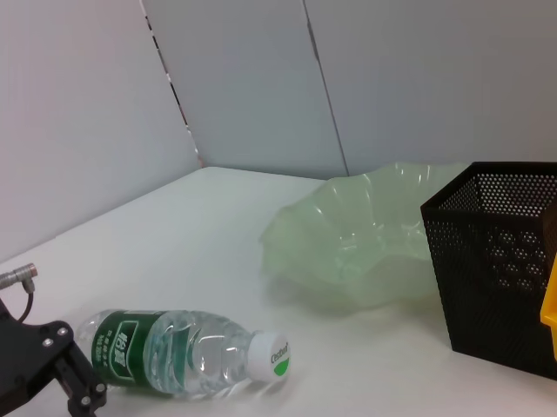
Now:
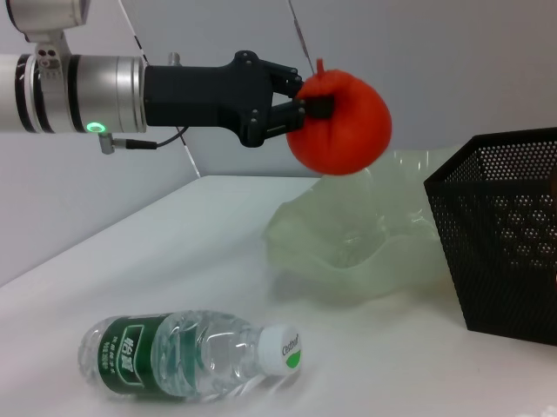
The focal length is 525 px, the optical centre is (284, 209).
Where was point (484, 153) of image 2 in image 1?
[482, 179]
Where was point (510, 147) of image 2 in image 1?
[508, 176]
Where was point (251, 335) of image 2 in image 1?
[242, 340]
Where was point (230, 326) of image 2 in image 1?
[222, 329]
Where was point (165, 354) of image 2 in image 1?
[157, 352]
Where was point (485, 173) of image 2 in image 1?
[481, 198]
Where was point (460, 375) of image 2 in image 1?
[441, 396]
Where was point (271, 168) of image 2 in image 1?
[274, 165]
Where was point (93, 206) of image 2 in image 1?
[96, 189]
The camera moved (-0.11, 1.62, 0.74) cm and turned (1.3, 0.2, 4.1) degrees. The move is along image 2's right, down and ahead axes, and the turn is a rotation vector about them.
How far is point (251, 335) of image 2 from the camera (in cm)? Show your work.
Match in image 1: (242, 340)
Lens distortion: small
Corrected for the turn = (242, 340) rotated by (-1.3, -0.2, -4.1) degrees = (250, 356)
Shift in y = 356 - 335 = 21 px
Pixels from centre = 356 - 209 = 147 px
Depth = (focal length × move down - pixels from centre × move ahead) / shift = (525 × 1.62 - 147 × 0.74) / 21 = (850.5 - 108.78) / 21 = 741.72 / 21 = 35.3 cm
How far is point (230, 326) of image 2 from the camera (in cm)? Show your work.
Match in image 1: (222, 329)
Lens distortion: small
Corrected for the turn = (222, 329) rotated by (-1.3, -0.2, -4.1) degrees = (229, 346)
Shift in y = 346 - 326 = 20 px
Pixels from centre = 346 - 209 = 137 px
Depth = (focal length × move down - pixels from centre × move ahead) / shift = (525 × 1.62 - 137 × 0.74) / 20 = (850.5 - 101.38) / 20 = 749.12 / 20 = 37.5 cm
